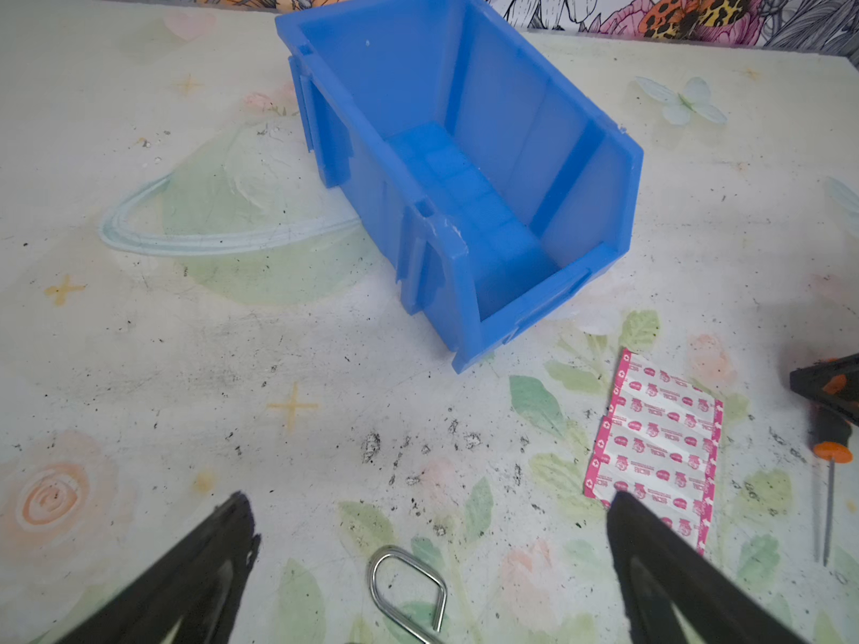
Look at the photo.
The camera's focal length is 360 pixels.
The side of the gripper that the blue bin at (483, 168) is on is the right.
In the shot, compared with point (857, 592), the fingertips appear higher.
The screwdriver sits 13.8 inches from the gripper's fingertips.
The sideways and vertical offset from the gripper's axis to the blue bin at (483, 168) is 2.1 inches to the right and 1.8 inches up.
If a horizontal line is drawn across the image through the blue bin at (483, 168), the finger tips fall below it.
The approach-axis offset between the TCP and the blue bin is 12.2 inches.
